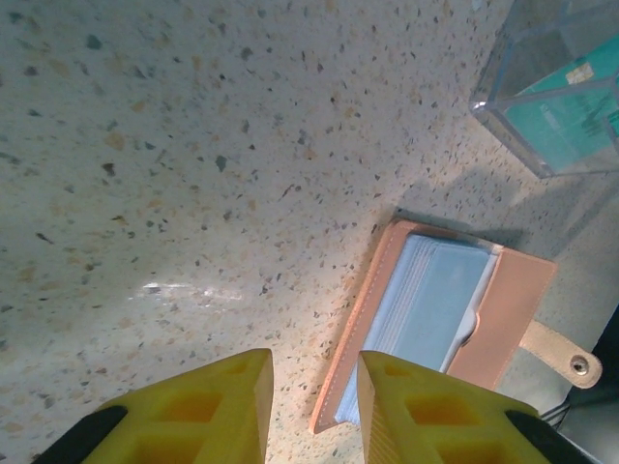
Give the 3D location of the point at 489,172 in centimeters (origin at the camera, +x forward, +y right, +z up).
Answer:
(19.3, 9.3, 3.0)

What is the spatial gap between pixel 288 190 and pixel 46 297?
0.231ft

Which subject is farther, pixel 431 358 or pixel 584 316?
pixel 584 316

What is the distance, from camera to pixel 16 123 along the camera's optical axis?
0.07m

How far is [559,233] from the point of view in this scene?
294 mm

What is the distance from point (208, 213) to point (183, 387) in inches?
1.97

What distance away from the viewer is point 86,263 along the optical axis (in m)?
0.09

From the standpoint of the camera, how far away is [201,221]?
0.11 metres

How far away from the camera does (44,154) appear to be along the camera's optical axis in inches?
3.08

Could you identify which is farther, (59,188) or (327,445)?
(327,445)

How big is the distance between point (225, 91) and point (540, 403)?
1.938 feet

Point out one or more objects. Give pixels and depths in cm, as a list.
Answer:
- bare tabletop [194,145]: 9.7 cm
- card holder [435,309]: 17.9 cm
- snap [579,363]: 22.6 cm

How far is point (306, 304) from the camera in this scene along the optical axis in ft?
0.48

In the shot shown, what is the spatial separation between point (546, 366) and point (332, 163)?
1.524ft

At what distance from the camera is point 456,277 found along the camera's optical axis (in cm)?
18.0

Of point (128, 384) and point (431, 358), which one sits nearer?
point (128, 384)

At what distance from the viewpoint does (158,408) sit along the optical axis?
0.210 ft

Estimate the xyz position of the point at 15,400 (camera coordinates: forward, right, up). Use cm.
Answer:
(9.3, -7.3, -4.2)
